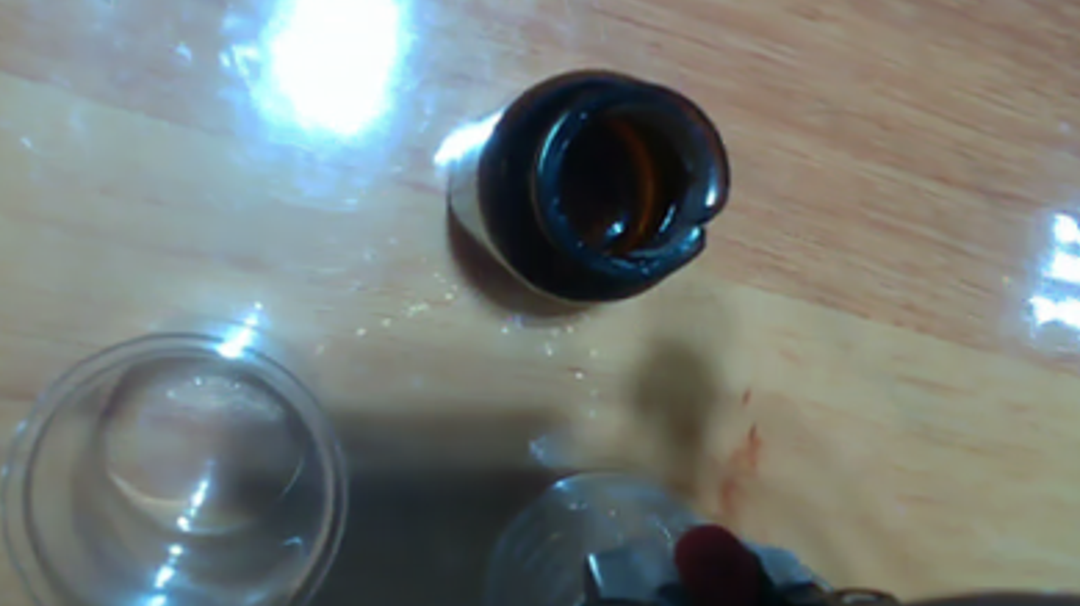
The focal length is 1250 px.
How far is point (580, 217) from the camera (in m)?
0.273
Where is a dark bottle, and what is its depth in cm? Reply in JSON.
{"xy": [588, 189], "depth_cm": 27.3}
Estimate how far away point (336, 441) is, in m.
0.360
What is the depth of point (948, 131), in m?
0.381
